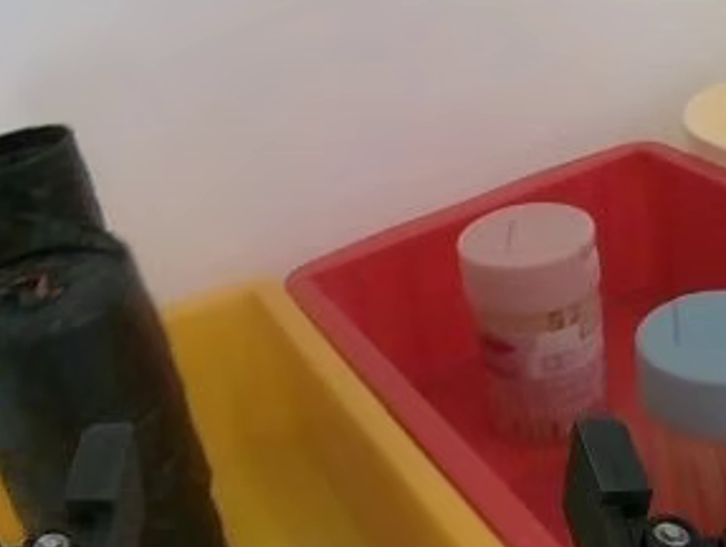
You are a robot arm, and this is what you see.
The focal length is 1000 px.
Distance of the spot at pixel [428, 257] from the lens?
46.0 cm.
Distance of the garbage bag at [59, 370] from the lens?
21.6 cm.
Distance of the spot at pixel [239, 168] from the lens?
43.8 cm.
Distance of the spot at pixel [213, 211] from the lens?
43.7 cm.
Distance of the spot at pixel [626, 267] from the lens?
48.9 cm.
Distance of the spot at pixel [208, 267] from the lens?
44.2 cm.
